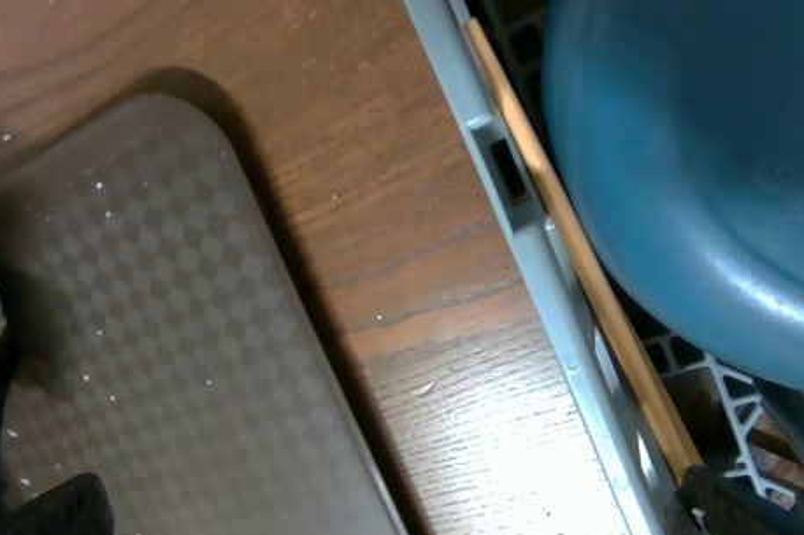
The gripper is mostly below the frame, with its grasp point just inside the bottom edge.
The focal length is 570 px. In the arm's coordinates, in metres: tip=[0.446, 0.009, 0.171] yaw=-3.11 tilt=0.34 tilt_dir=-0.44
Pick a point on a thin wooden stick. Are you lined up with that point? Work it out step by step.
Thin wooden stick: at (657, 404)
Spot straight below the gripper: (502, 287)
Offset right in the picture ≈ 0.060 m
Offset up in the picture ≈ -0.022 m
Picture right, in the arm's axes = (cos(yaw), sin(yaw)) = (cos(-3.11), sin(-3.11)) = (-1.000, -0.032)
Picture up, in the arm's axes = (-sin(yaw), cos(yaw)) = (0.032, -1.000)
Move = offset right · picture right + offset up · picture up = 0.060 · (-1.000, -0.032) + (-0.022) · (0.032, -1.000) = (-0.061, 0.020) m
Goal = tip + move = (0.446, 0.009) + (-0.061, 0.020) = (0.385, 0.029) m
Length of the move = √((-0.061)² + 0.020²) = 0.064 m
Lined up (within 0.02 m)? 0.064 ≥ 0.02, so no
